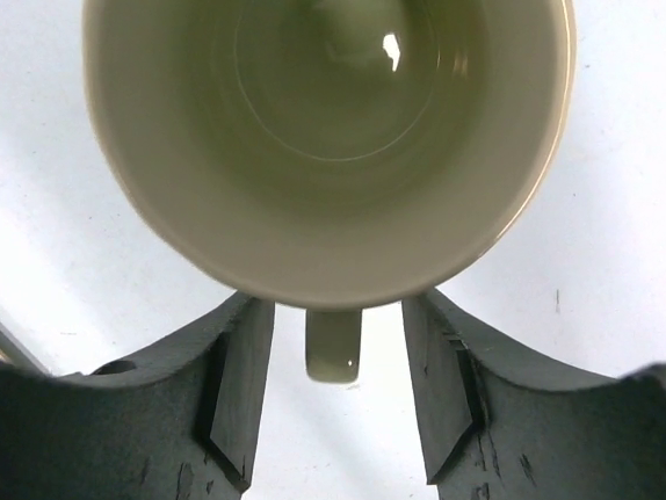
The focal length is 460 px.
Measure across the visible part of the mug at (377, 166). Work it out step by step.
Actual size ≈ 7.8 cm
Endpoints: (110, 166), (547, 166)
Apparent size = 547 − 110 = 437 px
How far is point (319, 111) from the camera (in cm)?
15.5
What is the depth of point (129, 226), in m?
0.190
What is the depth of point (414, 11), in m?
0.140
